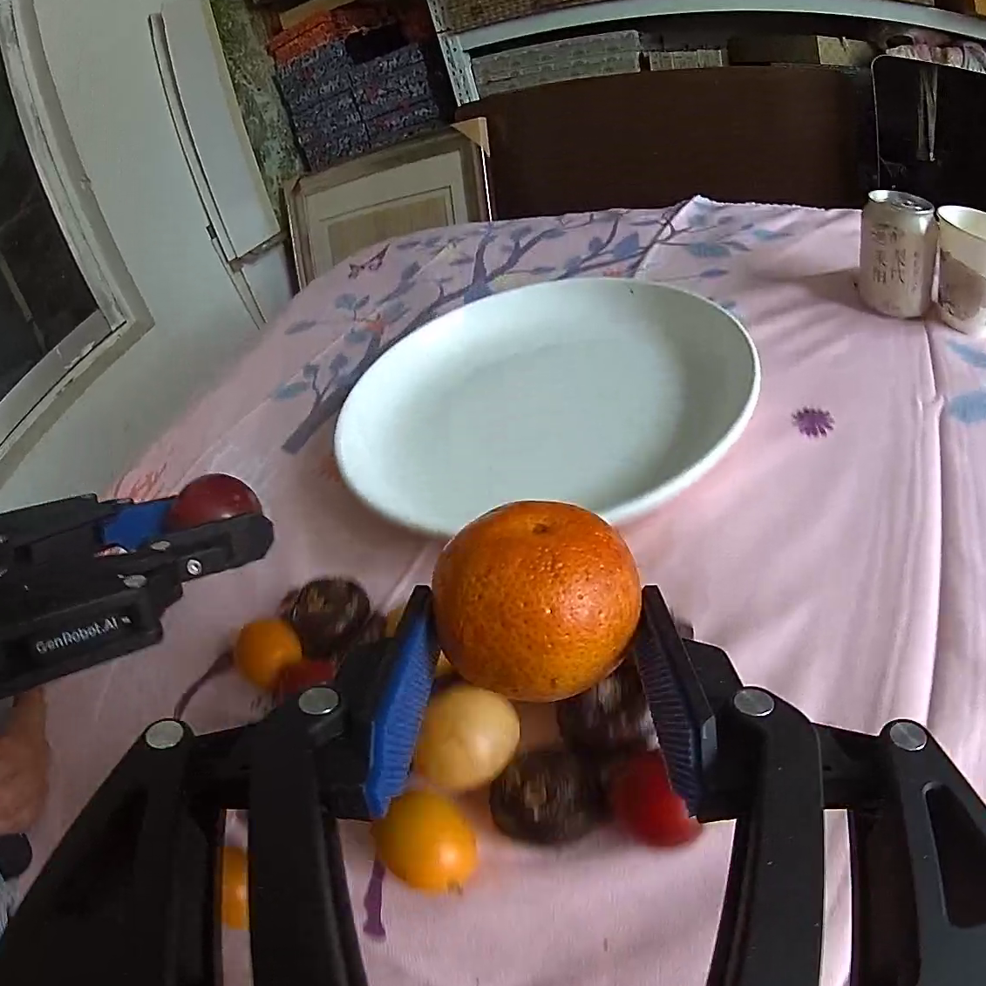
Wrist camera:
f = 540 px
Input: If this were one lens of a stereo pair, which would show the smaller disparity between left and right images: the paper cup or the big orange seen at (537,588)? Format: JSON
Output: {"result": "the paper cup"}
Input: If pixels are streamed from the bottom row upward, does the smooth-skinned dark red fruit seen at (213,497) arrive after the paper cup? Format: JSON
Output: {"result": "no"}
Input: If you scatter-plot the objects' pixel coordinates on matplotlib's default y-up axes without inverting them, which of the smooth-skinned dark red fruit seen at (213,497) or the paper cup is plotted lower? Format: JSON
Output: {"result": "the paper cup"}
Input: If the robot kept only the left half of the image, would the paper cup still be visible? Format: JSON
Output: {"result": "no"}
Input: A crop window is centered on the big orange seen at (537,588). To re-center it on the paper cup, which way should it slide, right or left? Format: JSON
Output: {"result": "right"}
